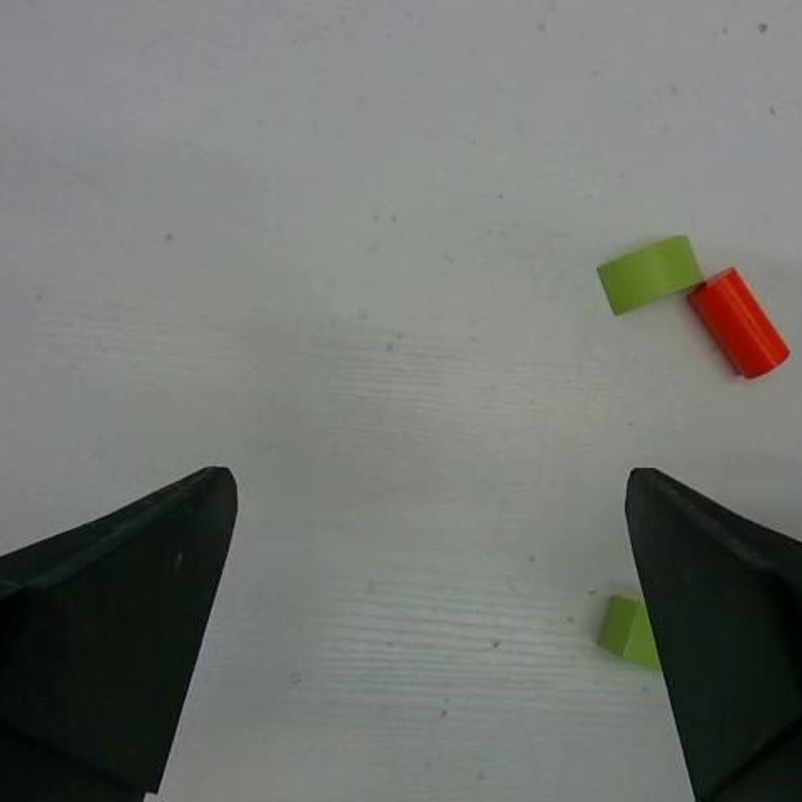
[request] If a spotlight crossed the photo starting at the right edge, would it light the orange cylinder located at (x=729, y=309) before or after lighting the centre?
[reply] before
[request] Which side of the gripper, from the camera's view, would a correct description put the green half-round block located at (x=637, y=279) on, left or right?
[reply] right
